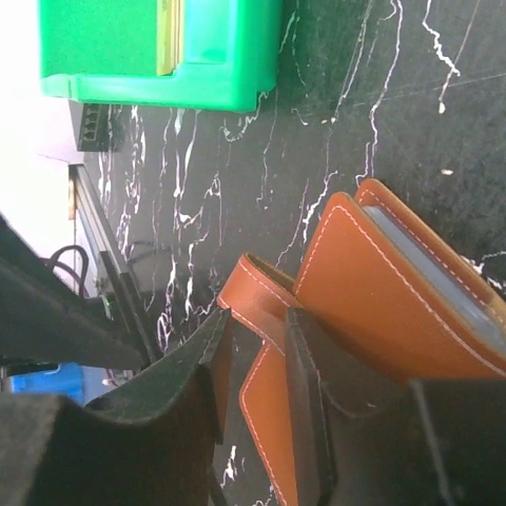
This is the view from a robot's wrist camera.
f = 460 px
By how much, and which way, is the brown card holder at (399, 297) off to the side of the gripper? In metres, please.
My estimate is 0.04 m to the right.

